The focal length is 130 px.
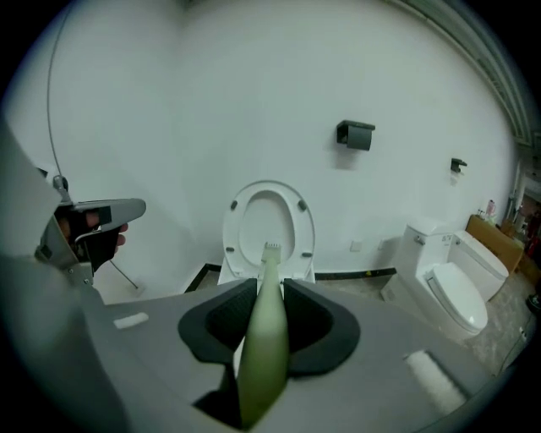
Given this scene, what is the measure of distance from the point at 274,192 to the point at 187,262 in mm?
874

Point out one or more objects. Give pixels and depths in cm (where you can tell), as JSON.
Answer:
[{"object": "toilet lid", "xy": [269, 227], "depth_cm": 50.6}, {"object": "green toilet brush handle", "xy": [264, 347]}]

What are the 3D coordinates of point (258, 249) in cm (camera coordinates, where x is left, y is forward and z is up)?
(4.9, 51.6, -13.5)

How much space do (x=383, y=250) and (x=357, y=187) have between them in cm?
58.5

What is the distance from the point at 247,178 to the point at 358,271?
3.646 ft

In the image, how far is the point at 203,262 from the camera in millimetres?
1037

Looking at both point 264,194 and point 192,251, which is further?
point 192,251

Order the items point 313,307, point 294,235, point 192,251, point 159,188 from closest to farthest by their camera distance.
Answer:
point 313,307, point 294,235, point 159,188, point 192,251

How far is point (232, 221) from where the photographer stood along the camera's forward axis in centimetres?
50.6

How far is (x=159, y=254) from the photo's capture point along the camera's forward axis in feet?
2.021

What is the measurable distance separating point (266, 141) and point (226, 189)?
0.389m

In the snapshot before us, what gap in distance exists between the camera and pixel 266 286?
113 millimetres

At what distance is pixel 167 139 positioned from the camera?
2.063 feet

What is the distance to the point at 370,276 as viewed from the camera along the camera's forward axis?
2.901 ft

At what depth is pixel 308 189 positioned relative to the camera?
72.0 centimetres

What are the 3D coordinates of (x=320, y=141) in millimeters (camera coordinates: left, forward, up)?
(-276, 613, 408)

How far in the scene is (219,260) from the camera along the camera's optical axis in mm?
1017

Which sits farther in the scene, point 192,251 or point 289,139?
point 192,251
